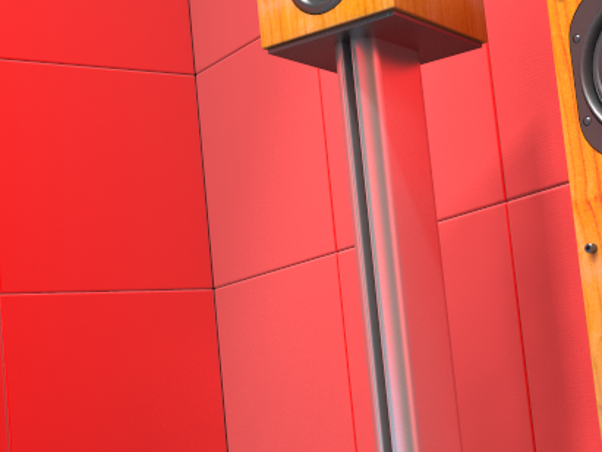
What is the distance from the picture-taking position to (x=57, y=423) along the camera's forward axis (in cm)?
270

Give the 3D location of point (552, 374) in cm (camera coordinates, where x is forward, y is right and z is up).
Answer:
(203, 40, -24)

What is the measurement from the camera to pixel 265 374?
2762 mm

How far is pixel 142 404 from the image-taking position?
9.21ft

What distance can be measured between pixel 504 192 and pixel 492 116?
0.13m

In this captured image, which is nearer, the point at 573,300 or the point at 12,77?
the point at 573,300

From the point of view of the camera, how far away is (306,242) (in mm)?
2633

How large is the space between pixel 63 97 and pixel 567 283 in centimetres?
130

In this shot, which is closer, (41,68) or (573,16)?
(573,16)

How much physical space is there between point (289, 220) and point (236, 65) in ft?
1.33

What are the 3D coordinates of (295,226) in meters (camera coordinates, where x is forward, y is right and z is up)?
(2.67, -0.01, 0.00)

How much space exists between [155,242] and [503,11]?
1.08m

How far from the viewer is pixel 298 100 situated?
266 cm

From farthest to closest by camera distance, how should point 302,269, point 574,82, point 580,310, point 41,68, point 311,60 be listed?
point 41,68 > point 302,269 > point 580,310 > point 311,60 > point 574,82

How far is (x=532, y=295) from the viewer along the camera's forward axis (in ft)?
6.81

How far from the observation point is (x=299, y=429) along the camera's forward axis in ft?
8.70

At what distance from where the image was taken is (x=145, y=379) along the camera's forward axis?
2824 millimetres

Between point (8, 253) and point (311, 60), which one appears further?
point (8, 253)

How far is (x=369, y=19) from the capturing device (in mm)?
1568

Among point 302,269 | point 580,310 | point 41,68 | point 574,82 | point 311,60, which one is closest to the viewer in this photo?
point 574,82

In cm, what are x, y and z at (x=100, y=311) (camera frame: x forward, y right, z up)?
(280, -43, -18)

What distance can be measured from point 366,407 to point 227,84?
849 mm
